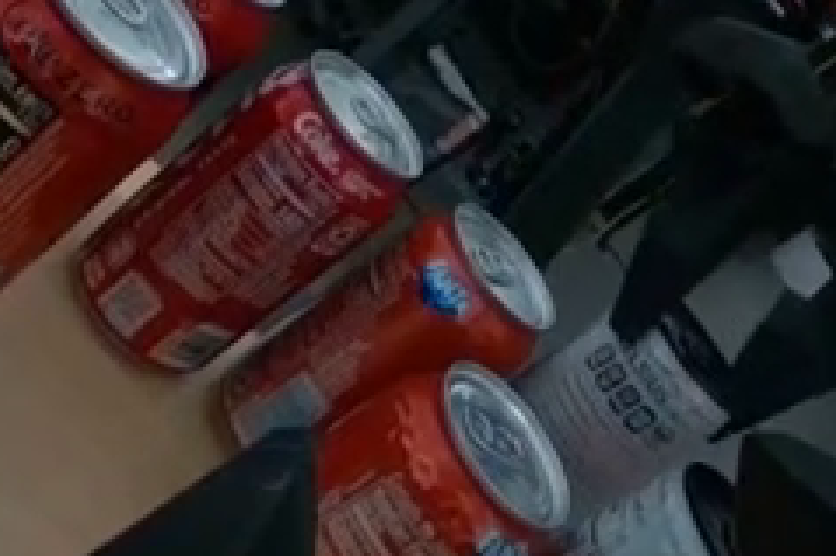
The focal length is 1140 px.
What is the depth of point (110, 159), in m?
0.293
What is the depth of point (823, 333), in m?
0.412
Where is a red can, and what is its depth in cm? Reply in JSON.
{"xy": [449, 302], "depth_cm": 38.2}
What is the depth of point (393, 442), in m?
0.307
